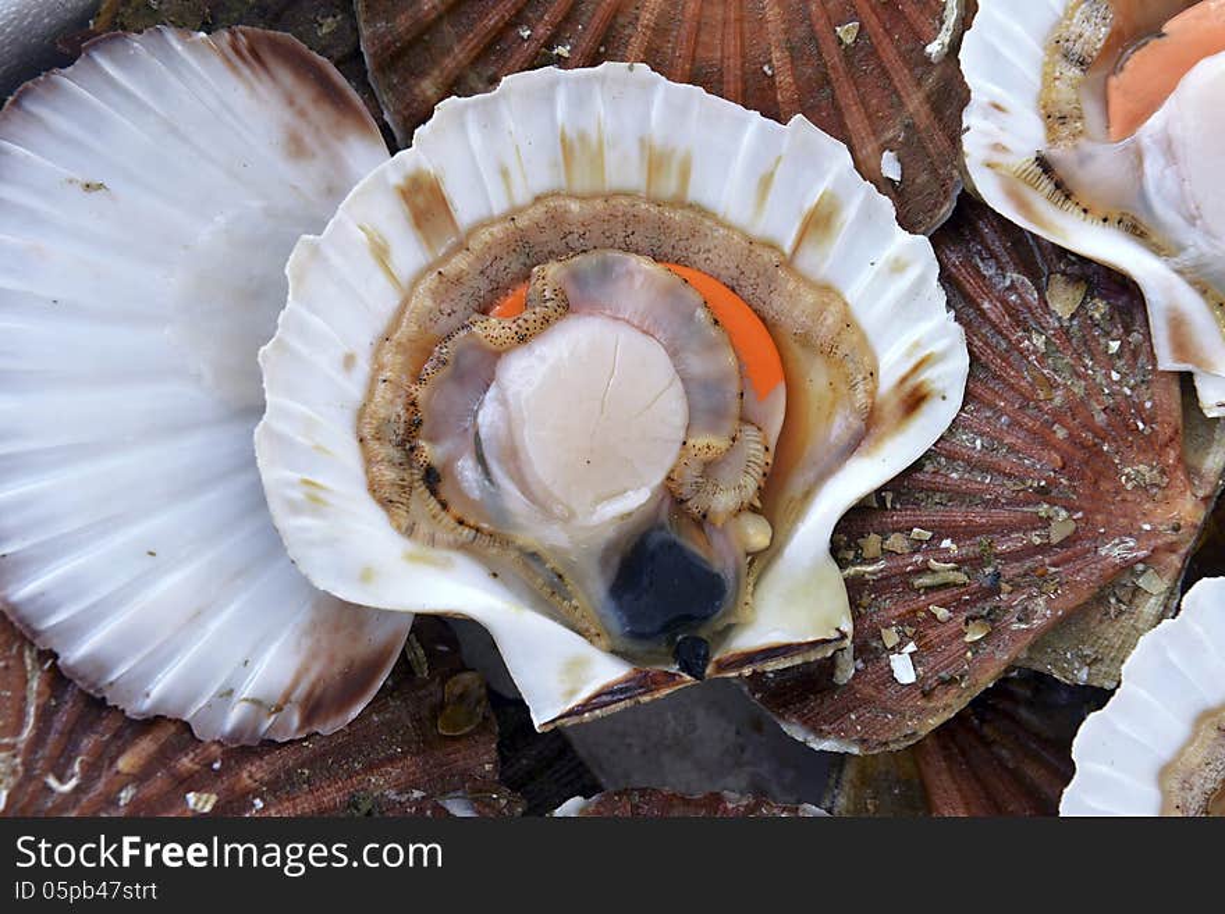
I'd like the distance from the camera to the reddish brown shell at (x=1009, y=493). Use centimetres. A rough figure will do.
30 centimetres.
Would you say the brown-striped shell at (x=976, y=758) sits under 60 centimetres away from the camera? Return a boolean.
True
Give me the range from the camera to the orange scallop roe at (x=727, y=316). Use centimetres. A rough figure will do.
30 centimetres.
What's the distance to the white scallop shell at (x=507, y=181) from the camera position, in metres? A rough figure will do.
0.29 metres.
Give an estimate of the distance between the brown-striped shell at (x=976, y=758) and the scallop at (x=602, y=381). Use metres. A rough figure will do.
0.11 metres.
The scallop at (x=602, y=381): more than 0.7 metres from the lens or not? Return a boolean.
False
